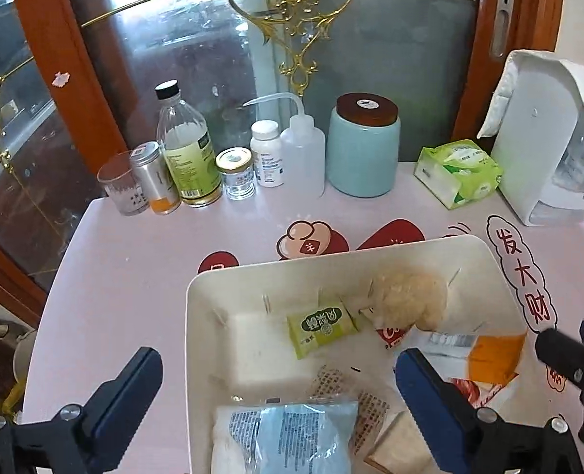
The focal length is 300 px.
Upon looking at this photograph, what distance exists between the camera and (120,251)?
40.8 cm

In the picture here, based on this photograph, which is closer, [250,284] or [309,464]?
[309,464]

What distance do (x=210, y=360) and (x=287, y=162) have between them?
27.8cm

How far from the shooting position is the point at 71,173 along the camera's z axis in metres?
1.25

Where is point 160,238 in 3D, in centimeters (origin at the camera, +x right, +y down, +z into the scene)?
(-19.7, -0.1, 41.9)

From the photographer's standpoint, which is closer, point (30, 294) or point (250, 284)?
point (250, 284)

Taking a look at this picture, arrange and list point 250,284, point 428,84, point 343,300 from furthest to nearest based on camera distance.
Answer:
point 428,84, point 343,300, point 250,284

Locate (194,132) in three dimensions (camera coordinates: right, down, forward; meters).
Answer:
(-0.130, -0.145, 0.373)

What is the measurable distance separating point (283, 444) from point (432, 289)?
0.22 m

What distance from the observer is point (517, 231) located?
398 mm

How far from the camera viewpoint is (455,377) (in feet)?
0.65

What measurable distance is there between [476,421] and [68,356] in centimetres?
44.1

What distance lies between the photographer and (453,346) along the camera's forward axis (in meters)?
0.22

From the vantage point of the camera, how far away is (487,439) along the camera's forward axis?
5.2 cm

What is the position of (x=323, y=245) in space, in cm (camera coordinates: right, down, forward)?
(4.2, 1.1, 39.4)

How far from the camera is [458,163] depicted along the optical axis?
0.40 m

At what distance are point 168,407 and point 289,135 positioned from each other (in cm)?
36.4

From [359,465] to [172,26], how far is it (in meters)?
0.57

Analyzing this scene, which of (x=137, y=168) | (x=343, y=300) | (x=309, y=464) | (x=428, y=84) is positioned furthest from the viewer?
(x=428, y=84)

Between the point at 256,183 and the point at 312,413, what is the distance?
0.36 meters

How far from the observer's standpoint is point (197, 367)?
227 millimetres

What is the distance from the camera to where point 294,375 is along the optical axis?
28.5 cm

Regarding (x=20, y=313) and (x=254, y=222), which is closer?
(x=254, y=222)
